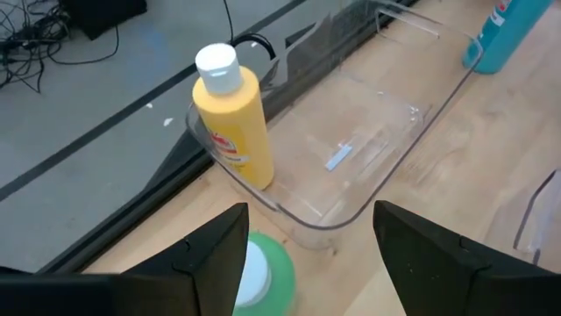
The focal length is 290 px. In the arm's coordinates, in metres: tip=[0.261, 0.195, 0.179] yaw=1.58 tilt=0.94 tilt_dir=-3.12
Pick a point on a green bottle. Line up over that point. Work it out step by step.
Green bottle: at (267, 284)
Where the gripper would land: (300, 291)
Gap right in the picture ~ -0.018 m
Gap up in the picture ~ -0.021 m (measured parallel to the ground, though from here the point appears above the landing spot)
Picture right, in the arm's axes = (cos(yaw), sin(yaw)) = (cos(1.58), sin(1.58)) = (-0.009, 1.000)
Picture up, in the arm's axes = (-sin(yaw), cos(yaw)) = (-1.000, -0.009)
Move = gap right * picture right + gap up * picture up = -0.018 * (-0.009, 1.000) + (-0.021) * (-1.000, -0.009) = (0.021, -0.018) m
Target = tip + move = (0.261, 0.195) + (0.021, -0.018) = (0.282, 0.177) m
Distance to move = sqrt(0.021**2 + (-0.018)**2) = 0.028 m
Lined up before the move (within 0.02 m)? 0.028 >= 0.02, so no
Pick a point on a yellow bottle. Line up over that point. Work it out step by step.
Yellow bottle: at (226, 96)
Where the gripper would land: (300, 291)
Gap right in the picture ~ -0.051 m
Gap up in the picture ~ 0.107 m
Picture right, in the arm's axes = (cos(yaw), sin(yaw)) = (cos(1.58), sin(1.58)) = (-0.009, 1.000)
Picture up, in the arm's axes = (-sin(yaw), cos(yaw)) = (-1.000, -0.009)
Move = gap right * picture right + gap up * picture up = -0.051 * (-0.009, 1.000) + 0.107 * (-1.000, -0.009) = (-0.107, -0.052) m
Target = tip + move = (0.261, 0.195) + (-0.107, -0.052) = (0.154, 0.143) m
Distance to move = sqrt((-0.107)**2 + (-0.052)**2) = 0.119 m
Lined up before the move (within 0.02 m)? 0.119 >= 0.02, so no
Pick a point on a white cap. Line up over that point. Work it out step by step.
White cap: at (216, 64)
Where the gripper would land: (300, 291)
Gap right in the picture ~ -0.054 m
Gap up in the picture ~ 0.114 m
Picture right, in the arm's axes = (cos(yaw), sin(yaw)) = (cos(1.58), sin(1.58)) = (-0.009, 1.000)
Picture up, in the arm's axes = (-sin(yaw), cos(yaw)) = (-1.000, -0.009)
Move = gap right * picture right + gap up * picture up = -0.054 * (-0.009, 1.000) + 0.114 * (-1.000, -0.009) = (-0.114, -0.055) m
Target = tip + move = (0.261, 0.195) + (-0.114, -0.055) = (0.147, 0.140) m
Distance to move = sqrt((-0.114)**2 + (-0.055)**2) = 0.127 m
Lined up before the move (within 0.02 m)? 0.127 >= 0.02, so no
